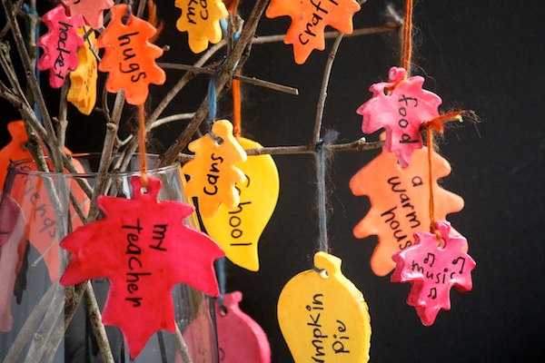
Looking through the camera, the painted clay leaf ornament at <141, 260> is about 52.6 centimetres away.
Comparing how far the small yellow leaf ornament at <247, 210> and the orange yarn string at <142, 144> are from the camera, the farther is the small yellow leaf ornament.
In real life, the orange leaf with black writing at <130, 55> is about 4.7 centimetres long.
Relative to the camera, the orange leaf with black writing at <130, 55> sits at a depth of 51.5 centimetres.
